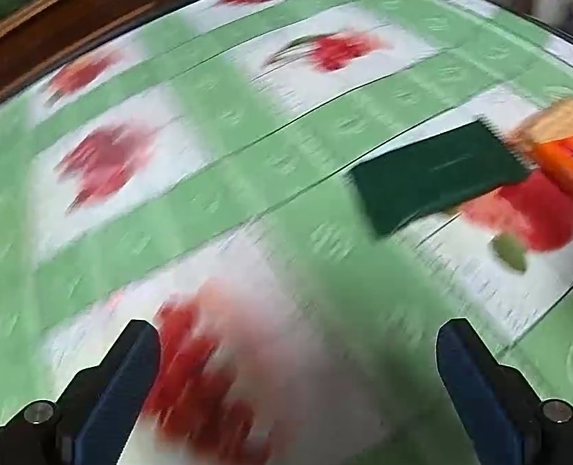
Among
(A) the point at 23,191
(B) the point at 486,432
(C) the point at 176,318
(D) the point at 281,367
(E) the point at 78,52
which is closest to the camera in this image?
(B) the point at 486,432

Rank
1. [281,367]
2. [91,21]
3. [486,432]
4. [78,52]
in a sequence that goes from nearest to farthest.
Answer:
[486,432] < [281,367] < [78,52] < [91,21]

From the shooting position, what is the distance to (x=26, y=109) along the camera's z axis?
402mm

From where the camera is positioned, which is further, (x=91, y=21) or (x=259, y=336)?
(x=91, y=21)

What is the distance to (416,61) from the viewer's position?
30.5 centimetres

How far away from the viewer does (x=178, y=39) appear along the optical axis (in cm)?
41.0

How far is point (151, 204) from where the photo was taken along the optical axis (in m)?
0.266

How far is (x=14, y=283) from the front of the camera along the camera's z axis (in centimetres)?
25.0

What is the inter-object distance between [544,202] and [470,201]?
0.044 m

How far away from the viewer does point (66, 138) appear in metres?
0.342

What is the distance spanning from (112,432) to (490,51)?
0.351 meters

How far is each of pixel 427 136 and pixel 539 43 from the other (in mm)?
148

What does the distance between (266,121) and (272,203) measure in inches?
3.04

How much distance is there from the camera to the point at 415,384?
168mm

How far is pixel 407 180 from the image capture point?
223 mm

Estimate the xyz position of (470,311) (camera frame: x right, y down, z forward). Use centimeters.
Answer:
(8.4, 3.7, 18.1)

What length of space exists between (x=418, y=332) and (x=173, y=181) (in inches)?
7.14

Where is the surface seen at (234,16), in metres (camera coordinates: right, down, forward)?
(-0.058, -0.235, 0.421)

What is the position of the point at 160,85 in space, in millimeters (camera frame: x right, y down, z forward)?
(-115, -132, 358)

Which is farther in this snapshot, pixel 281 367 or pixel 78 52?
pixel 78 52

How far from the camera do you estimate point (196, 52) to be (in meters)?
0.381

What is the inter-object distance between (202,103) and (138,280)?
159mm

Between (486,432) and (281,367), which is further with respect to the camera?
(281,367)
